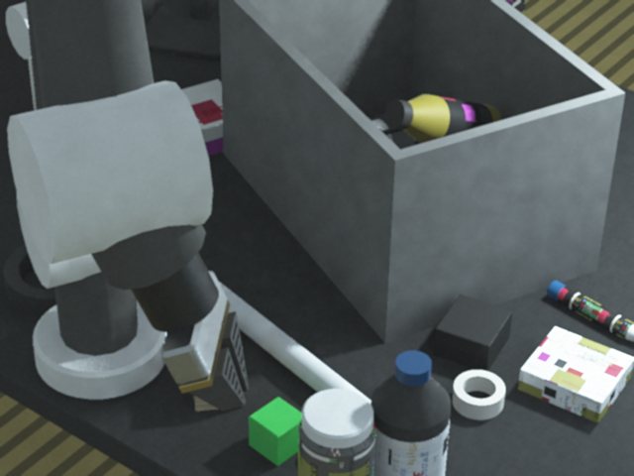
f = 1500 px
Euclidean distance the box near (473, 333) to the cube near (275, 430) (feet): 0.8
distance from camera to the box near (473, 333) (feet): 4.8
sensor-to-cube near (275, 430) distance (feet): 4.4
the bottle near (438, 116) distance from viewpoint (feet): 5.2
